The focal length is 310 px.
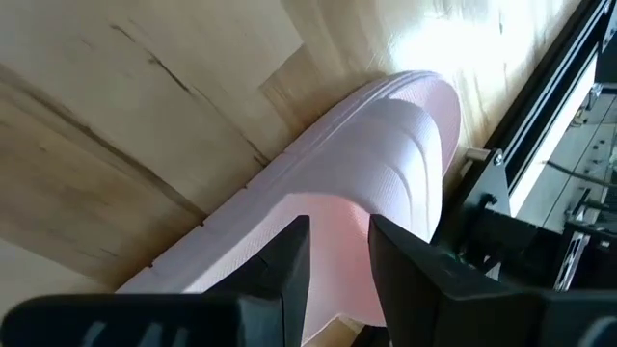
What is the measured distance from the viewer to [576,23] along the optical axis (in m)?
0.33

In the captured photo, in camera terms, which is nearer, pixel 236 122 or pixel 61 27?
pixel 61 27

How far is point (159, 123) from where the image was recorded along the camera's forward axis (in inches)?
4.72

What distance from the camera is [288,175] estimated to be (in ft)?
0.46

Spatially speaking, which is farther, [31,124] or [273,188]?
[273,188]

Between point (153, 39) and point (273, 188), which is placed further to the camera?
point (273, 188)

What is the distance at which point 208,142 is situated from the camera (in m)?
0.13

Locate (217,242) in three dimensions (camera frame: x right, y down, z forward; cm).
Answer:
(-3.9, 2.7, 12.6)

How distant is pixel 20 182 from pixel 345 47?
0.479ft

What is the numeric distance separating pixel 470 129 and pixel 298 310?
0.25 m

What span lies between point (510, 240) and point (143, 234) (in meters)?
0.25

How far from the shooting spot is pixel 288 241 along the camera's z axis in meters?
0.08

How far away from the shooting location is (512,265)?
238 millimetres

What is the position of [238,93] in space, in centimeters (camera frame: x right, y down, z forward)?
(-3.3, -3.6, 13.6)

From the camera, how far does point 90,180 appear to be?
0.364 ft

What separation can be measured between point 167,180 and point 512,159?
31.9 centimetres

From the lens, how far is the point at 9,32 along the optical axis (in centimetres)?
9.0

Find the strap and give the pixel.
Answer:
(405, 145)
